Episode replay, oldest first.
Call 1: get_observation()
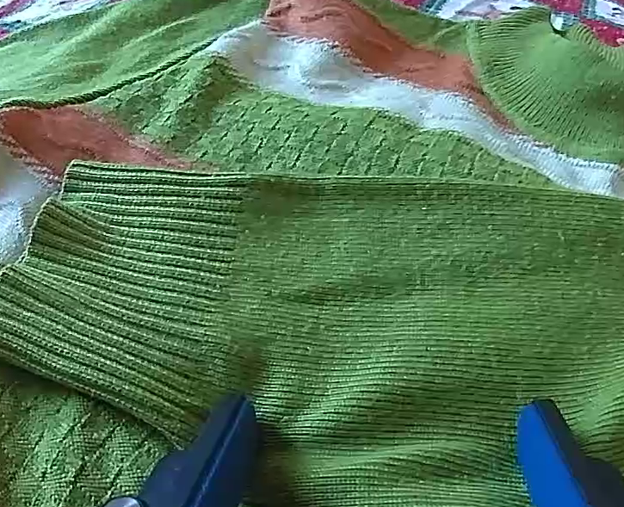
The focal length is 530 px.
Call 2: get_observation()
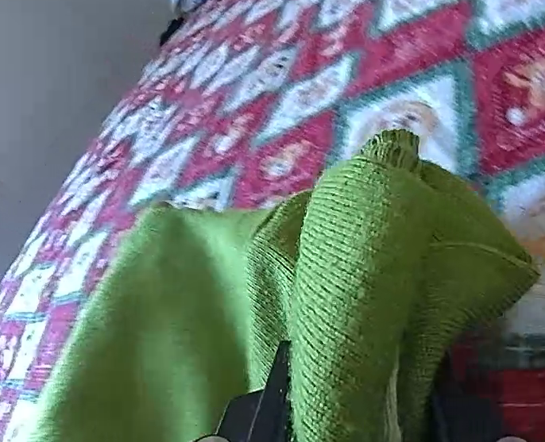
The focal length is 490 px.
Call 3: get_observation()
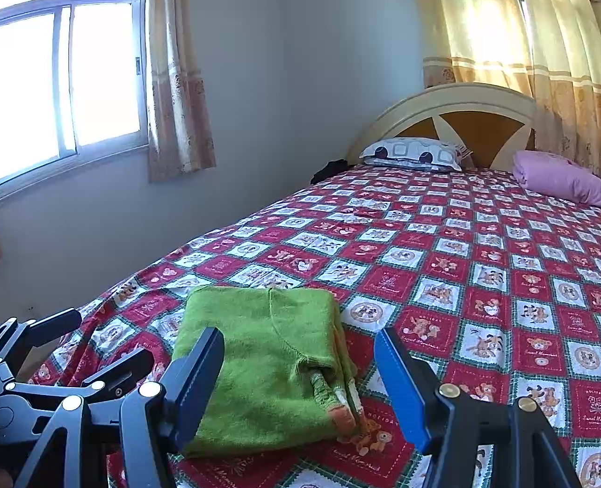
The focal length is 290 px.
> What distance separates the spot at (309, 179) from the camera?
about 229.1cm
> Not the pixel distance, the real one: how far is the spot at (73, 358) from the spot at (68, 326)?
about 29.8cm
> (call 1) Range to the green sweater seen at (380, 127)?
about 17.9cm
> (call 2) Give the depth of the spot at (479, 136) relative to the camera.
about 21.0cm
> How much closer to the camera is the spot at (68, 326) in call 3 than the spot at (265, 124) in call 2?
21.6cm
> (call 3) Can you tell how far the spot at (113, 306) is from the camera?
about 47.9cm
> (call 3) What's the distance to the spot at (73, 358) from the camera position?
about 35.1cm
